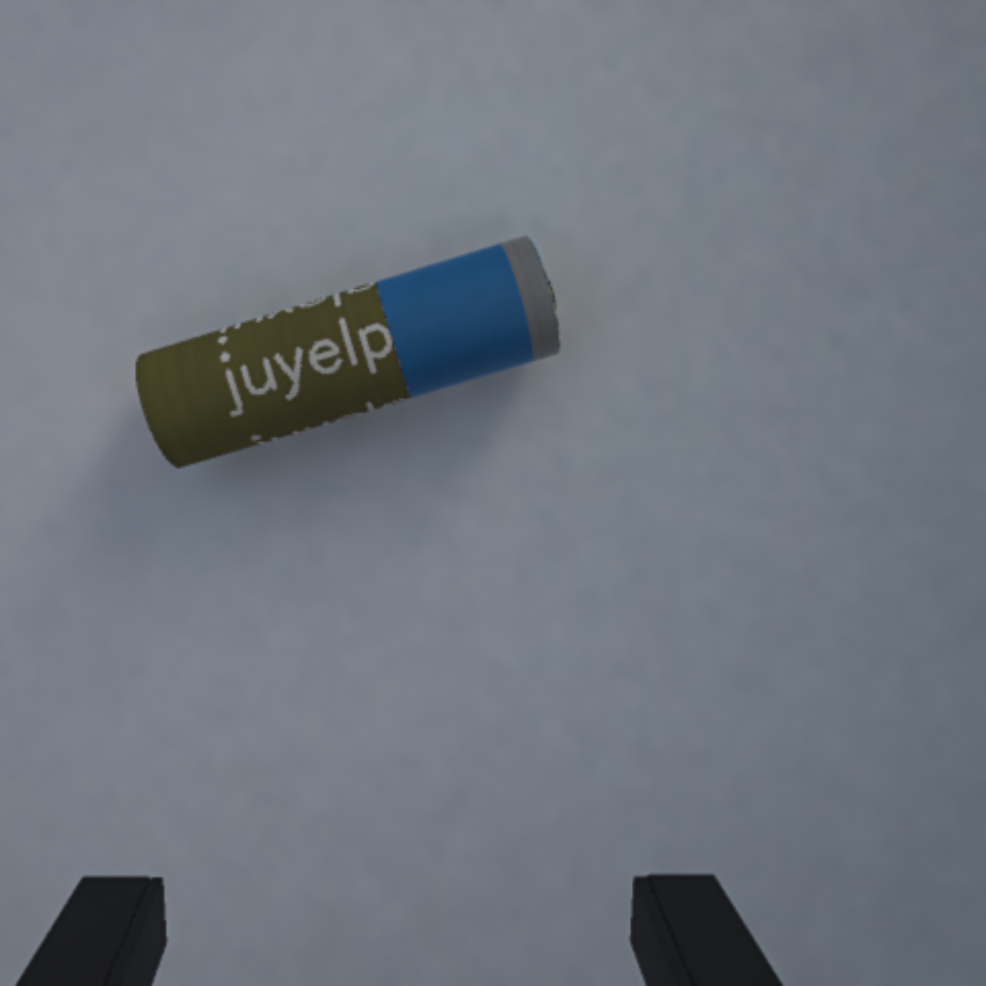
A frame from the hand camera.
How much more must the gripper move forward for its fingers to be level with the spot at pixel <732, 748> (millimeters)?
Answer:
Something like 66 mm.
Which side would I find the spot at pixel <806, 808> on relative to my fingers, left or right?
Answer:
Right, no doubt.
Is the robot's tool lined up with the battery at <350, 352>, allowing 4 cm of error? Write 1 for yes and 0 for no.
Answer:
0
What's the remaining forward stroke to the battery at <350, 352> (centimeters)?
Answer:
It's 4.4 cm.
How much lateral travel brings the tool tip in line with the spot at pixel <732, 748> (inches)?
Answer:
Something like 2.7 in right.
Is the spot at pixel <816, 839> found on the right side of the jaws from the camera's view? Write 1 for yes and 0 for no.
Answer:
1
